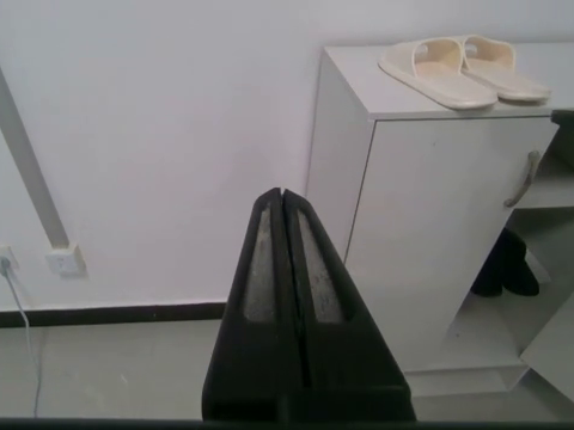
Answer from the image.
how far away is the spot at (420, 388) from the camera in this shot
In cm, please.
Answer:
91.0
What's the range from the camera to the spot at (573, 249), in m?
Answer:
0.708
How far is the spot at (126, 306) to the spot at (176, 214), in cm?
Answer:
30.8
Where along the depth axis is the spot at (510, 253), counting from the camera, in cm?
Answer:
77.9
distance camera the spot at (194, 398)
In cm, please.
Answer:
81.4
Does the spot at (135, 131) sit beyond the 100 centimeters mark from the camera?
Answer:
nope
